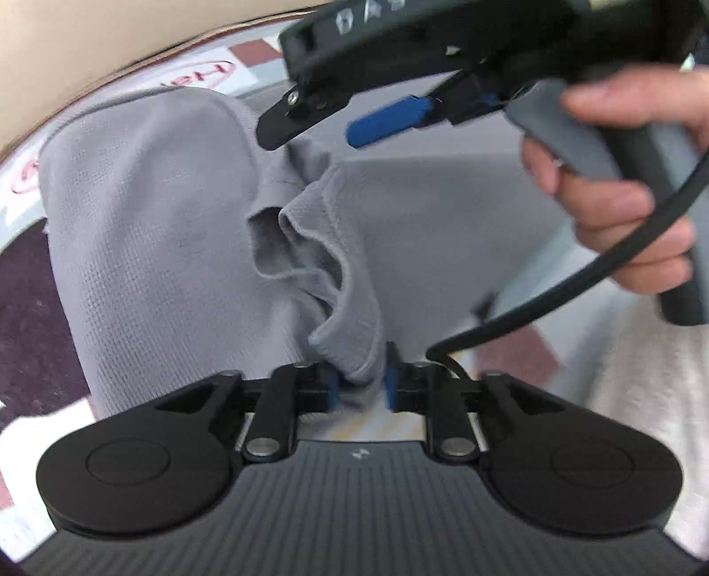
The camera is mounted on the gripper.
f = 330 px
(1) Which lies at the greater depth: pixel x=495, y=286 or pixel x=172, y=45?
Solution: Pixel x=172, y=45 is the more distant one.
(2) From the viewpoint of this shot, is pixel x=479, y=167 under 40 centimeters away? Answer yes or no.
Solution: Yes
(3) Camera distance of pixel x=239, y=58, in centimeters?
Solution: About 27.7 centimeters.
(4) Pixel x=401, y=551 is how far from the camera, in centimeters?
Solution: About 3.6 centimeters from the camera.
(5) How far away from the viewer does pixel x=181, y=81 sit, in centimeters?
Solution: Close to 25.4 centimeters.
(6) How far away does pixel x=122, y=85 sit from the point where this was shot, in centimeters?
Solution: 24.8 centimeters or so.
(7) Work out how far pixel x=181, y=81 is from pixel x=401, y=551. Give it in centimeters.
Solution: ~38.1 centimeters
